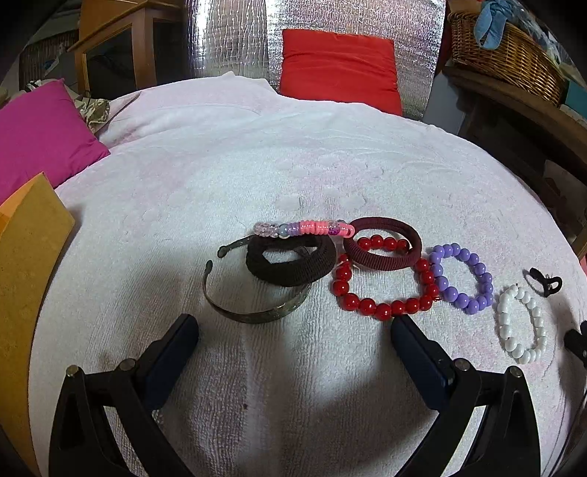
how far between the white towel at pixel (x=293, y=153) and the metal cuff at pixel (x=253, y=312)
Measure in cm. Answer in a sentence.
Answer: The 3D distance between the white towel at pixel (x=293, y=153) and the metal cuff at pixel (x=253, y=312) comes to 17.6 cm.
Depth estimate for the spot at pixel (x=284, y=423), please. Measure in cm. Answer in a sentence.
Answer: The spot at pixel (x=284, y=423) is at a depth of 6.9 cm.
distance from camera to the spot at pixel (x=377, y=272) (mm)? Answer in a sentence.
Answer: The range from the camera to the spot at pixel (x=377, y=272) is 125 mm.
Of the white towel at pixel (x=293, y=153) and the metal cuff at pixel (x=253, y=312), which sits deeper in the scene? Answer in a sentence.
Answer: When the white towel at pixel (x=293, y=153) and the metal cuff at pixel (x=253, y=312) are compared by camera distance, the farther is the white towel.
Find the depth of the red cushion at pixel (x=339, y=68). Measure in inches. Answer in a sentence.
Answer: From the viewpoint of this photo, the red cushion at pixel (x=339, y=68) is 21.8 in away.
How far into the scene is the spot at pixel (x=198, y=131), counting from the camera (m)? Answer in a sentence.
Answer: The estimated depth of the spot at pixel (x=198, y=131) from the camera is 0.313 m.
